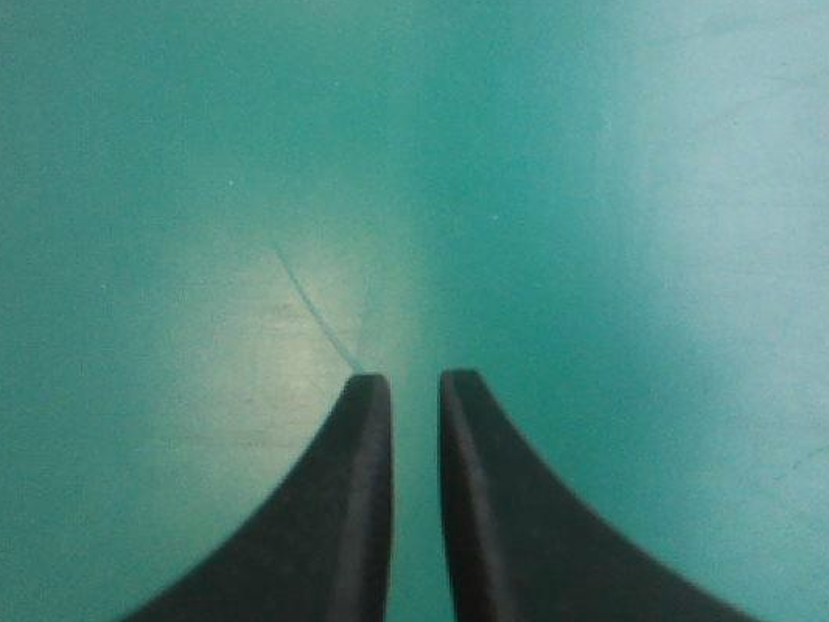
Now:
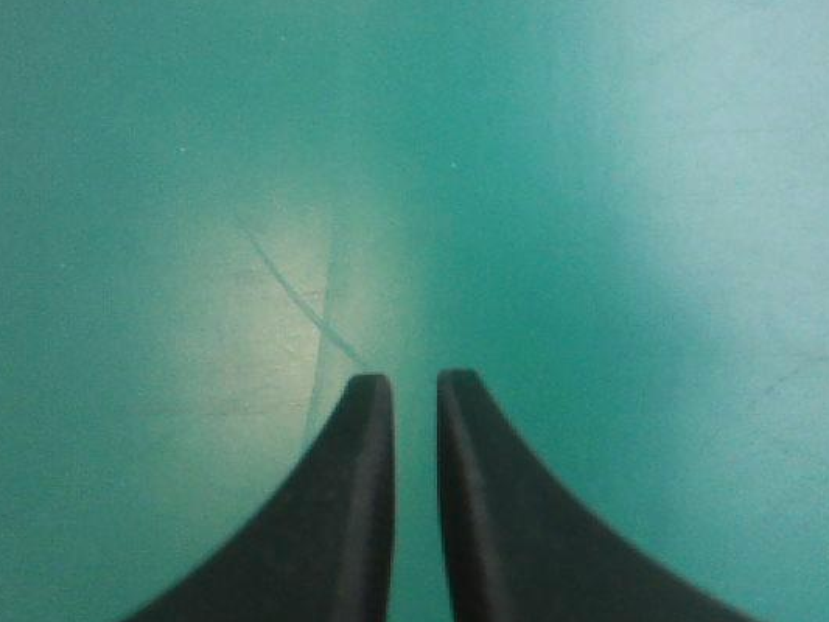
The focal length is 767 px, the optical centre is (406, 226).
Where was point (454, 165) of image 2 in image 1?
[496, 216]
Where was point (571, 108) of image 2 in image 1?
[615, 169]
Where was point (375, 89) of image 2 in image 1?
[422, 136]
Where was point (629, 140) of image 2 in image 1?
[670, 205]
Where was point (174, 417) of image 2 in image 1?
[198, 445]
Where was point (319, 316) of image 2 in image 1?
[352, 354]
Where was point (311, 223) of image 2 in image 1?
[350, 262]
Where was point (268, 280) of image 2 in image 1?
[302, 316]
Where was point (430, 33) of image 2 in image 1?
[480, 86]
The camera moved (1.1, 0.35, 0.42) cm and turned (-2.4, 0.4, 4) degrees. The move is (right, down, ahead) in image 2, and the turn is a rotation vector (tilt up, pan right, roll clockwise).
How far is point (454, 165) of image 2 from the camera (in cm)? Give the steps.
In image 1: (496, 216)
Lens distortion: small
Corrected for the turn = (496, 216) rotated by (2.4, -0.4, -4) degrees = (489, 178)
Parallax in x = 489 - 454 = 35 px
Pixels from centre = 489 - 406 = 83 px
Depth = (focal length * move right - pixels from centre * move ahead) / parallax = (767 * 1.1 - 83 * 0.42) / 35 = (843.7 - 34.86) / 35 = 808.84 / 35 = 23.1 cm
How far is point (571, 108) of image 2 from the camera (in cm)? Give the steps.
In image 1: (615, 169)
Lens distortion: small
Corrected for the turn = (615, 169) rotated by (2.4, -0.4, -4) degrees = (605, 122)
Parallax in x = 605 - 571 = 34 px
Pixels from centre = 605 - 406 = 199 px
Depth = (focal length * move right - pixels from centre * move ahead) / parallax = (767 * 1.1 - 199 * 0.42) / 34 = (843.7 - 83.58) / 34 = 760.12 / 34 = 22.4 cm
